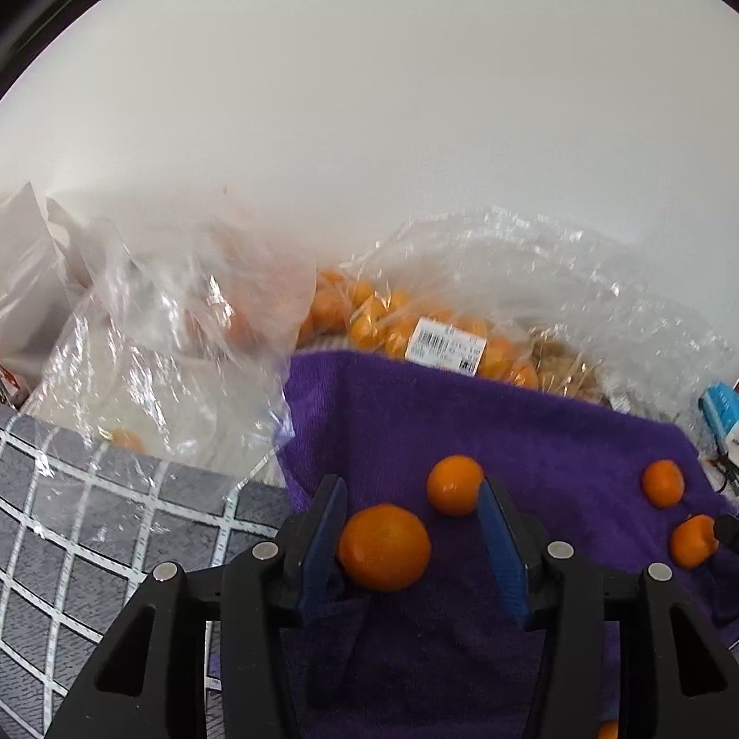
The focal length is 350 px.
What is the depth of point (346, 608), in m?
0.121
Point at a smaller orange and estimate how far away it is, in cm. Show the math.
Pixel: (455, 485)
Edges: (445, 515), (462, 455)
Size in the image = √((462 - 445)² + (515 - 455)²) = 62 px
True size ≈ 3.3 cm
Distance from the camera = focal length × true size / size in the image = 350 × 3.3 / 62 = 18.6 cm
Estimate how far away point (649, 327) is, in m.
0.308
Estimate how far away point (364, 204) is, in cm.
29.8
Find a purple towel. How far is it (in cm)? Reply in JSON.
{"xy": [532, 432], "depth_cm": 24.3}
